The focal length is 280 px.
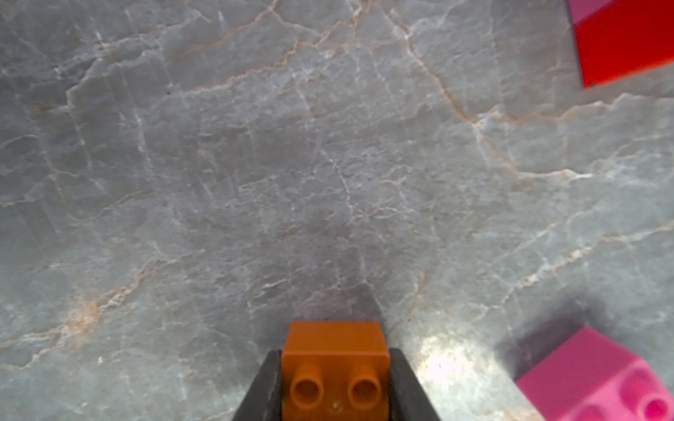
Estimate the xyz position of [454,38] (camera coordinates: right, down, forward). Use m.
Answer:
(0.038, -0.053, 0.093)

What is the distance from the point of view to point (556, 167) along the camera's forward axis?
9.8 cm

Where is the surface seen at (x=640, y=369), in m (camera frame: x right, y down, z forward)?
(0.087, 0.043, 0.084)

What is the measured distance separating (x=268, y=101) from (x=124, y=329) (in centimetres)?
9.6

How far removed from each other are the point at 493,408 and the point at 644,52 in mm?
114

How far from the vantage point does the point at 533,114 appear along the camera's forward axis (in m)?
0.096

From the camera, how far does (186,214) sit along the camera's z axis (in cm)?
9.9

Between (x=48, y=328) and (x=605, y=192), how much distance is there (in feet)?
0.677

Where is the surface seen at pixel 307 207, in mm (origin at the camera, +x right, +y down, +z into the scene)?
(-10, -1, 99)

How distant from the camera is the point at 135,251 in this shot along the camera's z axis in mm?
100

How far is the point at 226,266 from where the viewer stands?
0.331 ft

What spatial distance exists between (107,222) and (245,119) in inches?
2.43

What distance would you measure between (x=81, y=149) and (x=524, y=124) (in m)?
0.153

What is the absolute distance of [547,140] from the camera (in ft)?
0.317

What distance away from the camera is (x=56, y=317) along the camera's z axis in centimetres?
10.3

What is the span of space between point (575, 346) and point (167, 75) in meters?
0.164

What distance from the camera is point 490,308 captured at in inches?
4.03

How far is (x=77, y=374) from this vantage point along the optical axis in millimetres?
105
